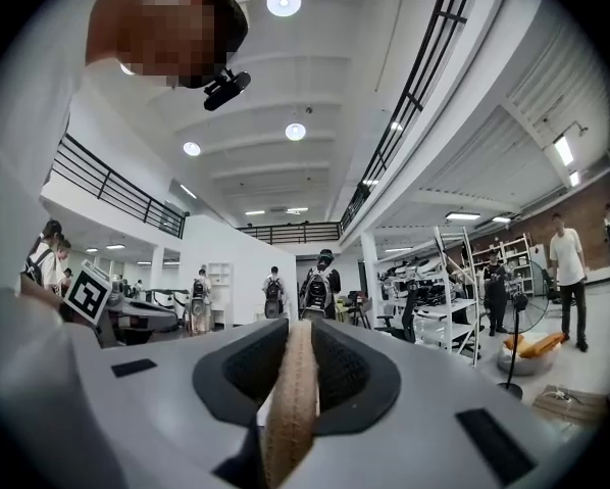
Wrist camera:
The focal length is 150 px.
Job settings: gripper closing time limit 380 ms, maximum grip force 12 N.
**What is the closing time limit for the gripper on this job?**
The gripper's closing time limit is 380 ms.

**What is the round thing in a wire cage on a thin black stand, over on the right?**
It looks like a standing electric fan.

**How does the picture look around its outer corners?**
Dark and curved, with fisheye distortion.

**In terms of distance from the camera, does the hall located at (x=229, y=278) exceed pixel (x=407, y=195)? (yes/no)**
yes

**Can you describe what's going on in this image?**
A gripper's dark jaws hold a tan, stitched-looking object in a large white indoor space, with several people standing around, some wearing backpacks, and shelves on the right.

**In this picture, how far from the camera is pixel (x=317, y=202)?**
It's 8.9 m away.

